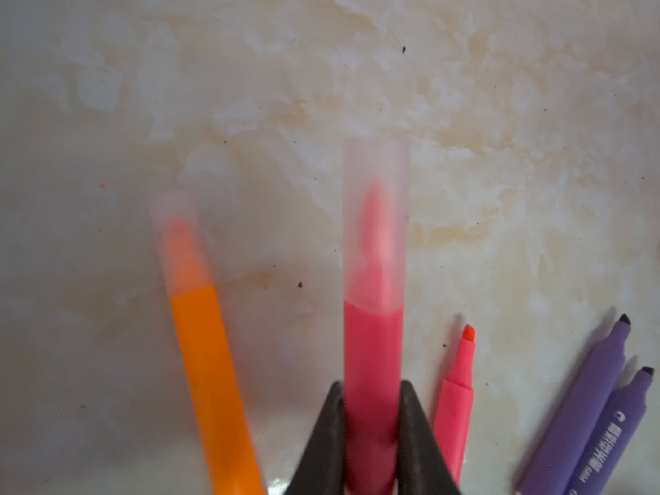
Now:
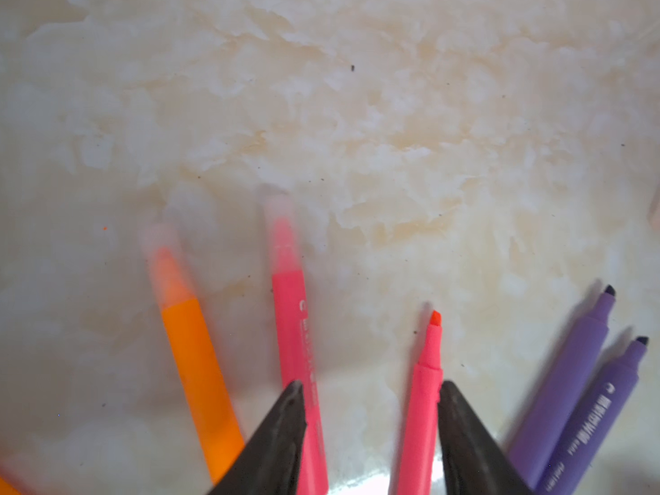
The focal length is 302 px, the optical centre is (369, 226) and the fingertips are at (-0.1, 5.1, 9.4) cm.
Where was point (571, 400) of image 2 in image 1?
[589, 427]
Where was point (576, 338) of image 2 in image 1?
[594, 364]
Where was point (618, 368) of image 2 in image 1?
[627, 397]
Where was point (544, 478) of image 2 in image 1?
out of view
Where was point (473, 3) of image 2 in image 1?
[524, 7]
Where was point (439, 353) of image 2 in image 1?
[471, 371]
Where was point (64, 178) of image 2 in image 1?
[55, 115]
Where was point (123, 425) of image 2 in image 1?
[111, 435]
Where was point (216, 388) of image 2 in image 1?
[229, 397]
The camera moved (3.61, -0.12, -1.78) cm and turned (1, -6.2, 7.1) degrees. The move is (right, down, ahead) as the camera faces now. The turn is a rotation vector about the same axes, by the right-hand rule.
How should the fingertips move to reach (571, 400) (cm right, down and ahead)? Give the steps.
Match in image 1: (589, 427)
Lens distortion: small
Corrected for the turn = (589, 427) rotated by (-1, 6.2, -7.1) degrees = (674, 421)
Shift in x = 674 - 571 = 103 px
Pixels from centre = 674 - 369 = 305 px
Depth = (focal length * move right - pixels from centre * move ahead) / shift = (302 * 3.61 - 305 * (-1.78)) / 103 = (1090.22 - (-542.9)) / 103 = 1633.12 / 103 = 15.9 cm
Right of the camera: about 10.7 cm
Down from the camera: about 8.7 cm
Offset = (right, down, depth) - fingertips = (10.7, 8.7, 15.9) - (-0.1, 5.1, 9.4) = (10.8, 3.6, 6.5) cm
Would closing now pinch that exact spot? no
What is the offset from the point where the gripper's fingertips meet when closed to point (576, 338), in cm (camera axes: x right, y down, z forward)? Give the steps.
Match in image 1: (594, 364)
Lens distortion: small
Corrected for the turn = (594, 364) rotated by (-1, 6.2, -7.1) degrees = (670, 350)
Shift in x = 670 - 576 = 94 px
Pixels from centre = 670 - 369 = 301 px
Depth = (focal length * move right - pixels from centre * move ahead) / shift = (302 * 3.61 - 301 * (-1.78)) / 94 = (1090.22 - (-535.78)) / 94 = 1626 / 94 = 17.3 cm
Right of the camera: about 11.9 cm
Down from the camera: about 6.0 cm
Offset = (right, down, depth) - fingertips = (11.9, 6.0, 17.3) - (-0.1, 5.1, 9.4) = (12.0, 0.9, 7.9) cm
Would closing now pinch that exact spot? no
